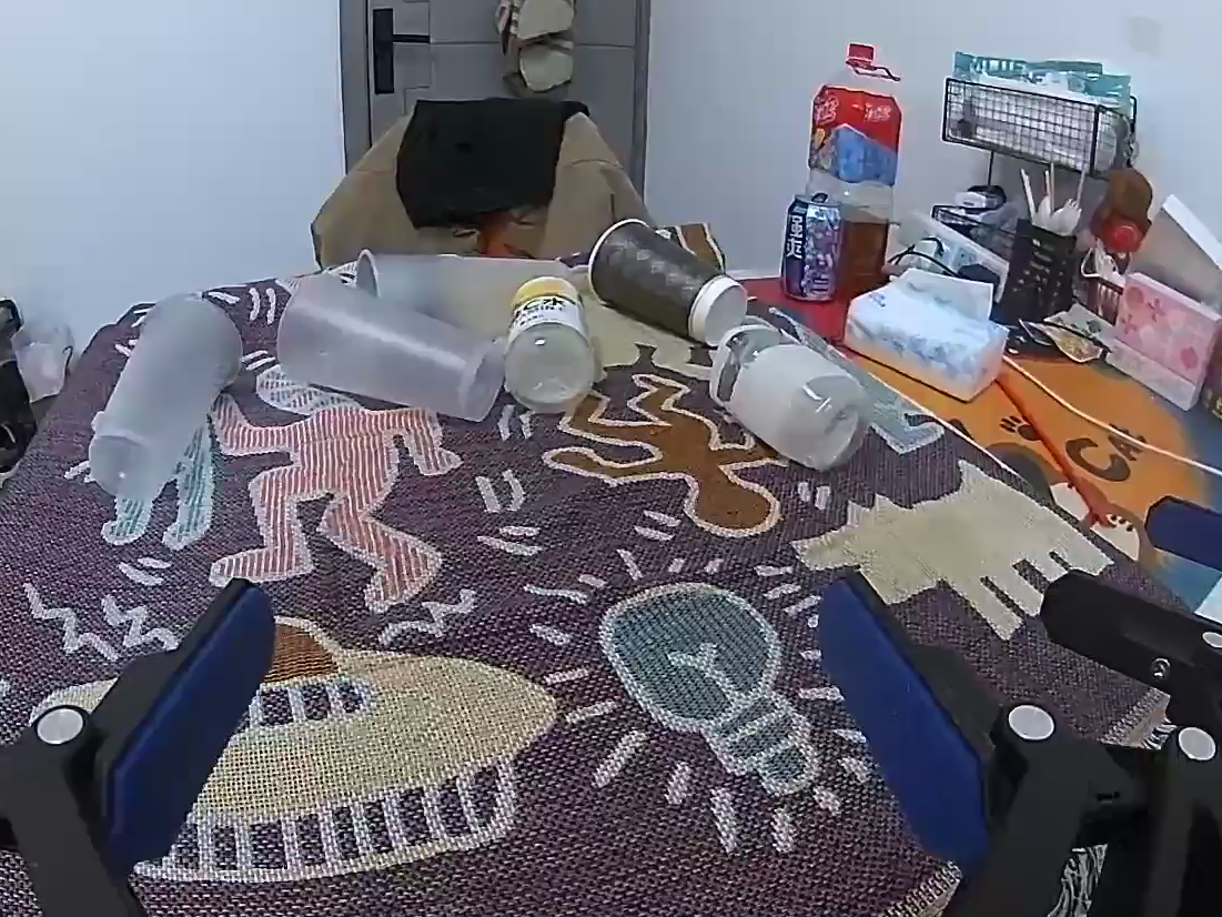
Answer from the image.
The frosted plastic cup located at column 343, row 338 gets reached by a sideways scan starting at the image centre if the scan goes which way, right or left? left
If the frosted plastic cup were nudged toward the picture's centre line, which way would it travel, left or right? right
